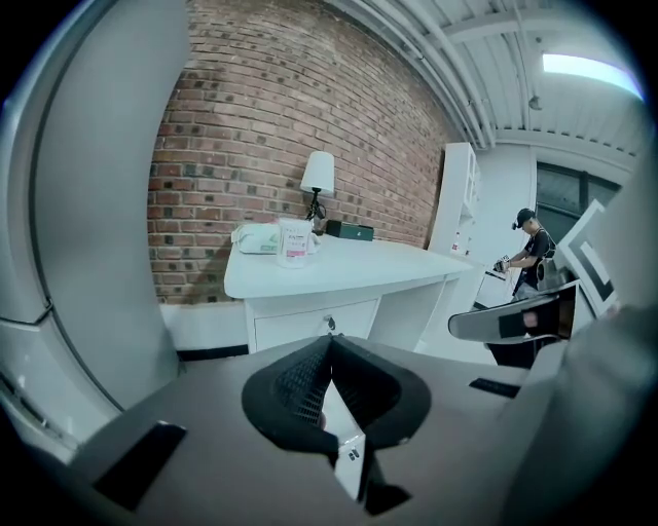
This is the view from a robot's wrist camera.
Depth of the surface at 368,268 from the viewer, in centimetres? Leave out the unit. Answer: 34.3
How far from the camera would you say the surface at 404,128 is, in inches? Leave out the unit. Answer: 40.7
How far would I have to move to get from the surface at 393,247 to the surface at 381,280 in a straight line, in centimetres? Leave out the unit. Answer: 67.9
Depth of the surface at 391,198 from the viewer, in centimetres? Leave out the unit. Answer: 119.3
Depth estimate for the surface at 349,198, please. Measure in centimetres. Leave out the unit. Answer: 97.6
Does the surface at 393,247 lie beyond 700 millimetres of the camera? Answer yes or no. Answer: Yes
